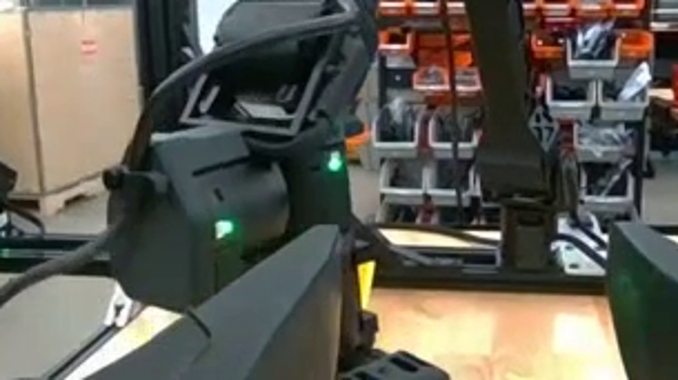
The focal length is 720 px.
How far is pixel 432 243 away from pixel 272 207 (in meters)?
0.476

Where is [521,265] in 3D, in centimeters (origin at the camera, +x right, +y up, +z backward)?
(17.9, -7.3, -69.5)

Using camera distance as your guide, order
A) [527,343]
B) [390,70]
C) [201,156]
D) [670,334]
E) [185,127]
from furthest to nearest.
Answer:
[390,70]
[527,343]
[185,127]
[201,156]
[670,334]

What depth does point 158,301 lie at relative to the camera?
33.5 cm

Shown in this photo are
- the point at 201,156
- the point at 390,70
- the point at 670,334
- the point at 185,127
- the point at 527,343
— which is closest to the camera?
the point at 670,334

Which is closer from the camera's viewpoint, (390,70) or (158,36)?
(158,36)

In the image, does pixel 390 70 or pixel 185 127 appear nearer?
pixel 185 127

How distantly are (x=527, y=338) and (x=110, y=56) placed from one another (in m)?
3.967

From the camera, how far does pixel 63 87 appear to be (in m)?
3.954

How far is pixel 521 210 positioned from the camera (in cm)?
68.8

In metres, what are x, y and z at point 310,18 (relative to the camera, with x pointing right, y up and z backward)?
(-0.014, 0.087, -0.359)

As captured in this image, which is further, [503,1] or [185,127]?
[503,1]

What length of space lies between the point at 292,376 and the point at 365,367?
30.5 centimetres

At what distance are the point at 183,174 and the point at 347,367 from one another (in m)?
0.142

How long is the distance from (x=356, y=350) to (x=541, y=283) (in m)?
0.335

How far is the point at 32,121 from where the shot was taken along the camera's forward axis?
3.834 m

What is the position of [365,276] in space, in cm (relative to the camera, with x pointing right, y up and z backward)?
(2.4, -7.2, -61.4)

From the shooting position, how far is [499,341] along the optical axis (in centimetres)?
59.9

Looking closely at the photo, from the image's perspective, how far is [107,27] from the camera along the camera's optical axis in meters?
4.143

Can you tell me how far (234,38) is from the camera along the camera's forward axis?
1.204 feet

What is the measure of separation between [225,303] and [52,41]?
4.163 meters

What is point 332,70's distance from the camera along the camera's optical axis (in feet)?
1.147

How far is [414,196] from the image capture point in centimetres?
247.2
